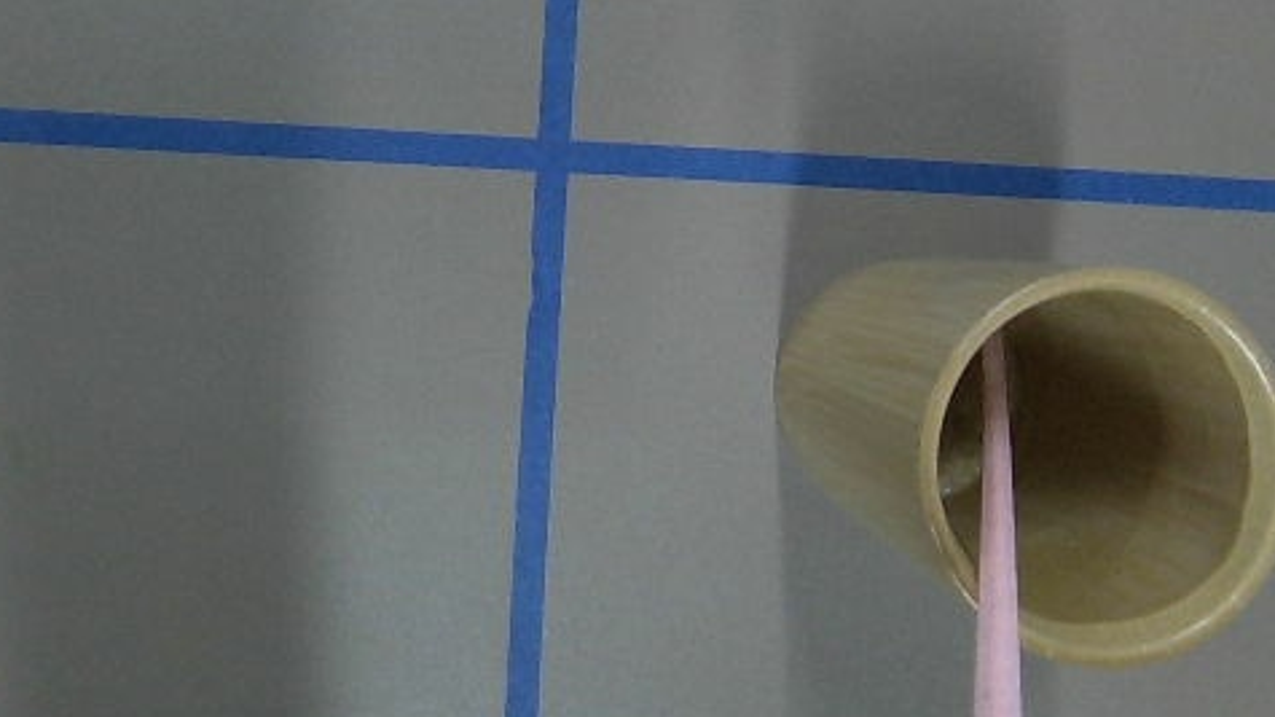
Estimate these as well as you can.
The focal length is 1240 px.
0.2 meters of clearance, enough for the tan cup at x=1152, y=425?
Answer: Yes.
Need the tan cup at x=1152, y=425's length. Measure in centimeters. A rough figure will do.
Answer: 13 centimeters.
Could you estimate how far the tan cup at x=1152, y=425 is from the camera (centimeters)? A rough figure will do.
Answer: 30 centimeters.
